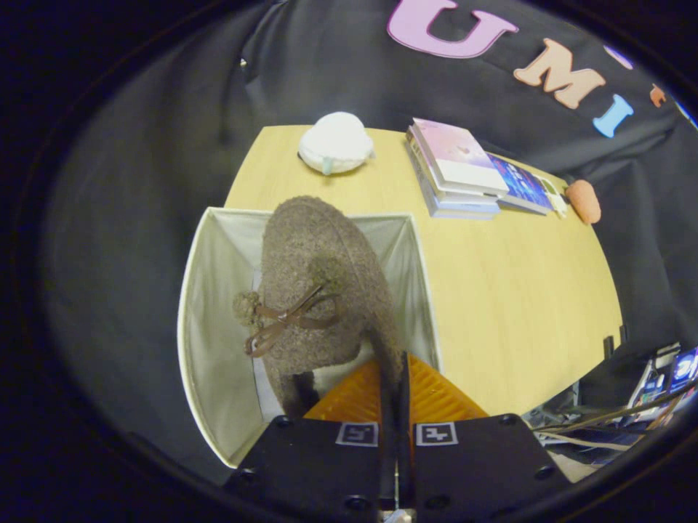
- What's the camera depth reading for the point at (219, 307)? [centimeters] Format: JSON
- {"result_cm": 22.1}
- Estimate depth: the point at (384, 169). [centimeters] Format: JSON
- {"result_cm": 48.3}
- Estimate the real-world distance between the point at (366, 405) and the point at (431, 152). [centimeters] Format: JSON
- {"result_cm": 46.5}
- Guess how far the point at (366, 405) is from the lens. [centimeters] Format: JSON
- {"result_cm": 8.4}
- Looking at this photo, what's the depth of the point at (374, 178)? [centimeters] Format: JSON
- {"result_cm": 46.5}
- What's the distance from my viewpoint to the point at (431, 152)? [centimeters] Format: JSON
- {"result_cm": 39.6}
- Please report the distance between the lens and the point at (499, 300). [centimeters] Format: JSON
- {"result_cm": 36.4}
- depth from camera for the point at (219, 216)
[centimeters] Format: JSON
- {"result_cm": 20.9}
